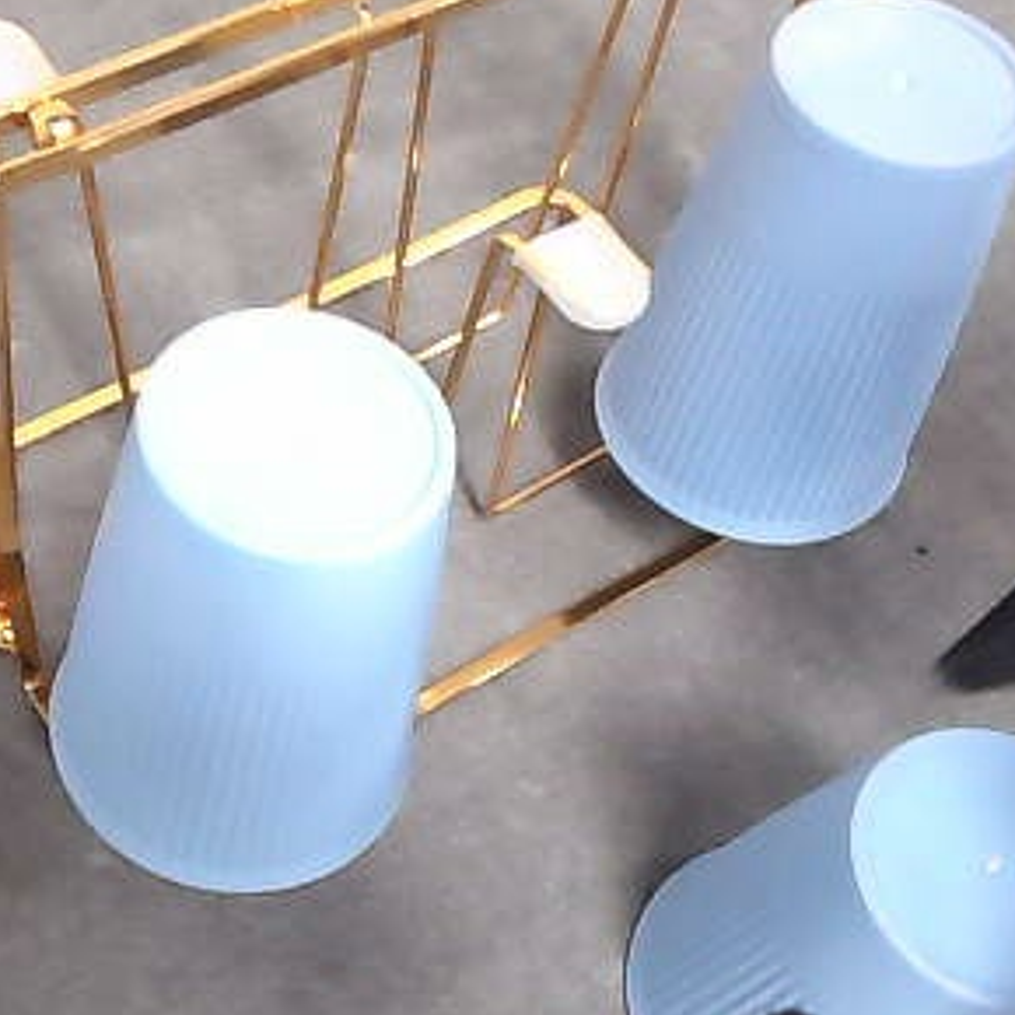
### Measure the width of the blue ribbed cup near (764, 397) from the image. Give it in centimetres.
6.7 centimetres

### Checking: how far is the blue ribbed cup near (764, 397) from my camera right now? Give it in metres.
0.372 metres

